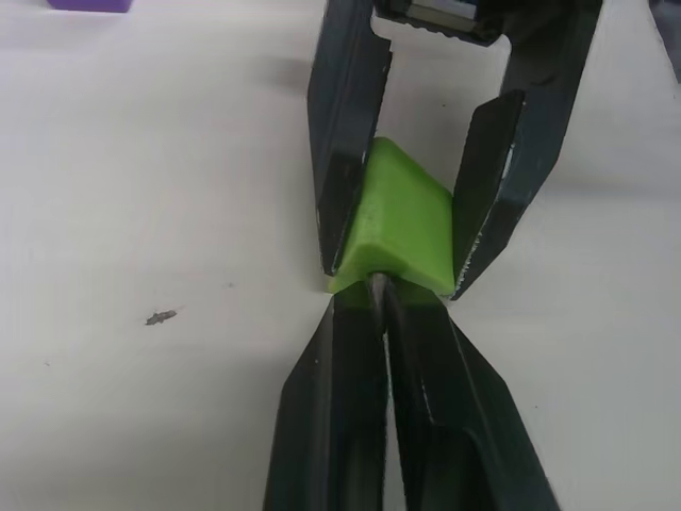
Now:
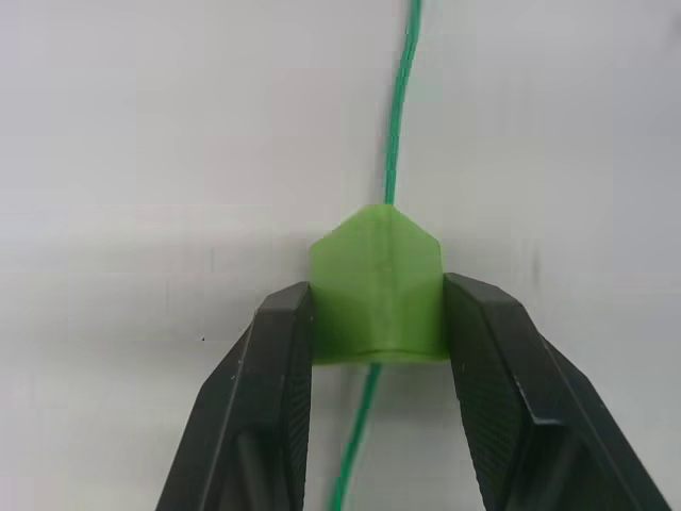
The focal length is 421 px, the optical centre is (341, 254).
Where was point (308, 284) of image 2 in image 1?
moved
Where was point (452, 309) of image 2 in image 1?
on the gripper
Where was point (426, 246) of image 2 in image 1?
moved
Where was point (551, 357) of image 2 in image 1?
on the gripper
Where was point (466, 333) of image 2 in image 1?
on the gripper
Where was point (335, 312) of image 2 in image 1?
moved
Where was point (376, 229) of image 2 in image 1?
moved
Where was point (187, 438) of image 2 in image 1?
on the gripper
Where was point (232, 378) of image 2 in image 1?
on the gripper
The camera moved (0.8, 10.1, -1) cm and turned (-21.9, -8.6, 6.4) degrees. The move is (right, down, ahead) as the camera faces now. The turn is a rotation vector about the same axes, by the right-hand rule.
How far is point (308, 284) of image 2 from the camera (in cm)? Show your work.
Match in image 1: it moved, so can't triangulate
Depth by eye ≈ 9.3 cm
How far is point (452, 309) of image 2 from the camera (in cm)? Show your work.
Match in image 1: it moves with the camera, so can't triangulate
Depth by eye ≈ 8.7 cm
